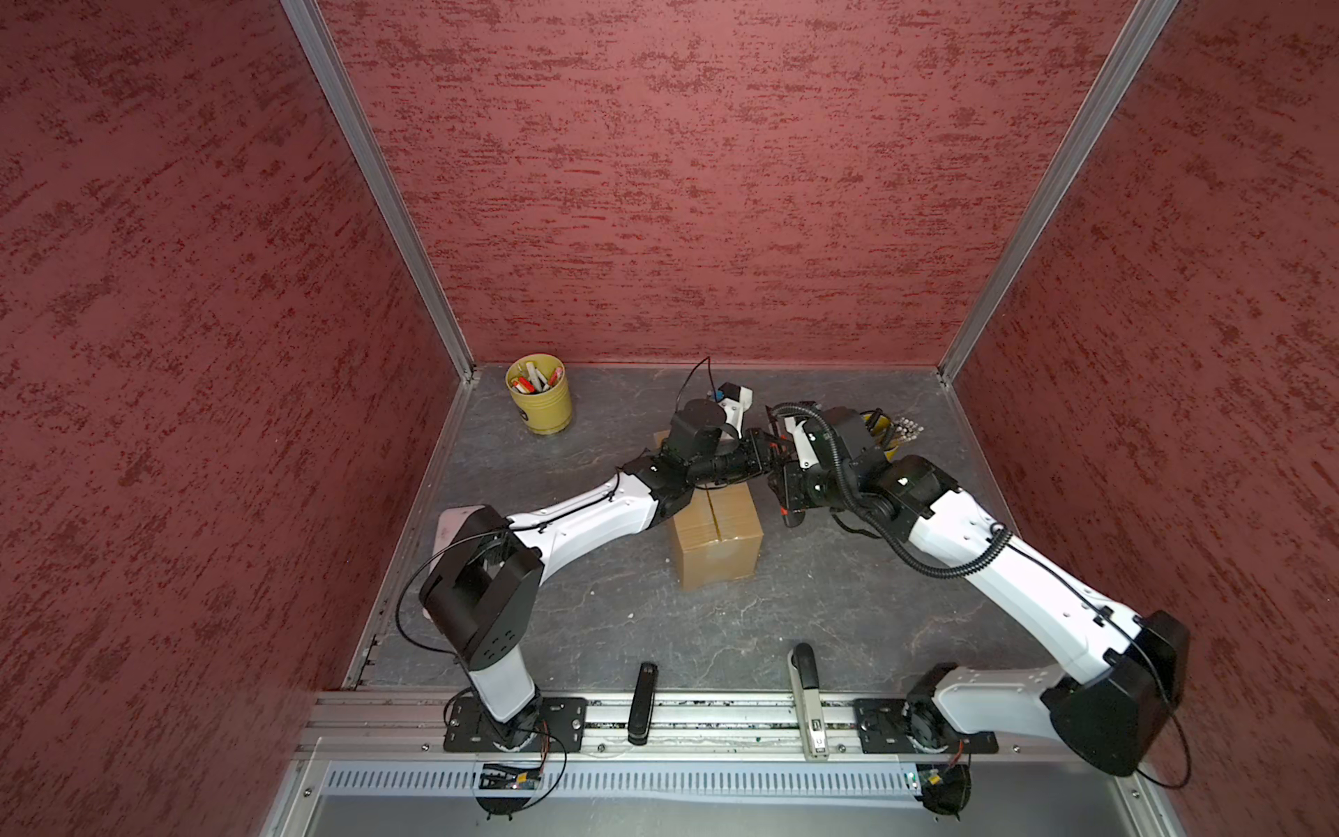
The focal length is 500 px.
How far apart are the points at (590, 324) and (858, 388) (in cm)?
65.1
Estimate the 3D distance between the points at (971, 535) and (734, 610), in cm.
48.2
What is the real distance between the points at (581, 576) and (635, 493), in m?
0.384
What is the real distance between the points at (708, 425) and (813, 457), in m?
0.134
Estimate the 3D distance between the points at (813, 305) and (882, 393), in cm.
27.5
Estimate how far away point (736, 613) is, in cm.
86.7
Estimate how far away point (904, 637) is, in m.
0.843
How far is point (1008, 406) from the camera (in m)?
1.062
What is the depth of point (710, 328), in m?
1.175
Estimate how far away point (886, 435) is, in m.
0.591
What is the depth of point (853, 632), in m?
0.851
